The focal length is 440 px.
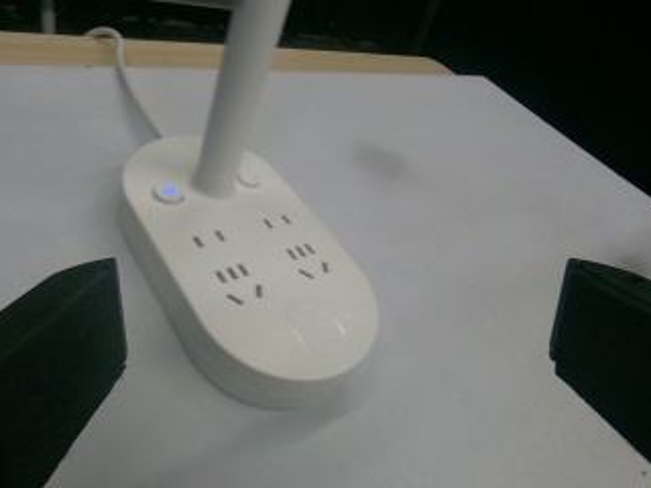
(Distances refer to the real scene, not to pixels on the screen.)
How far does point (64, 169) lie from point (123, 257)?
7.7 cm

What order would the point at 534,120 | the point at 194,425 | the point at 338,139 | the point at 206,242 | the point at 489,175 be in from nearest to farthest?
the point at 194,425, the point at 206,242, the point at 338,139, the point at 489,175, the point at 534,120

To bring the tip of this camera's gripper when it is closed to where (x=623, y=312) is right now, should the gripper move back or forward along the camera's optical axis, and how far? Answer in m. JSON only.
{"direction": "back", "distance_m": 0.038}

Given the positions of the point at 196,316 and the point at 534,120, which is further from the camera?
the point at 534,120

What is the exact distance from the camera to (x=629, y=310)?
7.5 cm

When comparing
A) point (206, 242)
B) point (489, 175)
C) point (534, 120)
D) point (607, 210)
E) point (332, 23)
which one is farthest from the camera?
point (332, 23)

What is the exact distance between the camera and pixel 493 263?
359 mm

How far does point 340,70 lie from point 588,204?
335 mm

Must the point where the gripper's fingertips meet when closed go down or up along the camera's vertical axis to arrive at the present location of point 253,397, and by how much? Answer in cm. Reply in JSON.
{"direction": "down", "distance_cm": 6.1}

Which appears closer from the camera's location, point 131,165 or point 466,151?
point 131,165

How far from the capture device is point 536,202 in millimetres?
463

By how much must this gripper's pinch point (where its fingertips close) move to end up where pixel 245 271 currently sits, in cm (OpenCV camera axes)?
(-4.2, 0.6, 10.3)

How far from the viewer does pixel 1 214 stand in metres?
0.222

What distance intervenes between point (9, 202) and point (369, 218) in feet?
0.766

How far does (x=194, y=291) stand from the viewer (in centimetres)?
19.7

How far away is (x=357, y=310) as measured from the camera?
227 mm

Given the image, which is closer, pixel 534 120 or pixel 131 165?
pixel 131 165

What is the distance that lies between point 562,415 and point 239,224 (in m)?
0.224

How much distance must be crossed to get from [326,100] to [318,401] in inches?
12.79

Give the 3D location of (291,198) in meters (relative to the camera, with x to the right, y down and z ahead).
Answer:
(-0.021, -0.028, 0.270)

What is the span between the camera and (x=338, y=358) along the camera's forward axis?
0.202 meters

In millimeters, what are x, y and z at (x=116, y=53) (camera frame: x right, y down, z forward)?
(-180, -164, 369)

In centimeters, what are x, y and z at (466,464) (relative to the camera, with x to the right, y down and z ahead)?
(7.1, 11.1, 22.6)

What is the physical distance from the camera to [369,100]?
1.610 feet

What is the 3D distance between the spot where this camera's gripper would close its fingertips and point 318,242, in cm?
13.8

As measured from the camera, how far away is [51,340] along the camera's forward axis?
6.3 centimetres

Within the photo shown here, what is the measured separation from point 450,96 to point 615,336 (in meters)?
0.563
